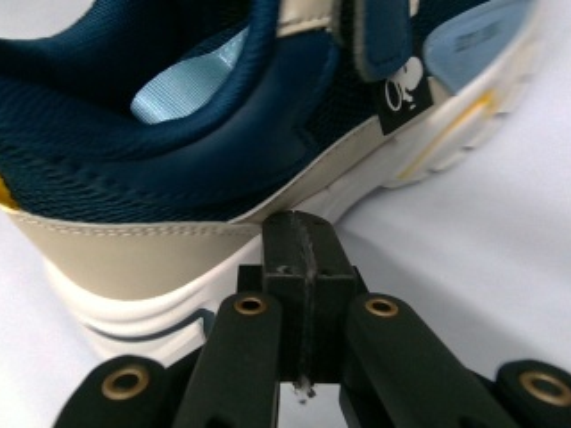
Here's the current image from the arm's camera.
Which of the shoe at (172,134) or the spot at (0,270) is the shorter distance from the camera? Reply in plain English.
Between the spot at (0,270) and the shoe at (172,134), the nearer to the camera turns out to be the shoe at (172,134).
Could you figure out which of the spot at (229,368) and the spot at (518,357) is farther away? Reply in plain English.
For the spot at (229,368) versus the spot at (518,357), the deeper object is the spot at (518,357).
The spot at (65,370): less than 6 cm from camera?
No.
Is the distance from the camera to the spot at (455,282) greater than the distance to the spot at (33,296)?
No.
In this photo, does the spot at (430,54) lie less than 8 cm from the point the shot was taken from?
No.
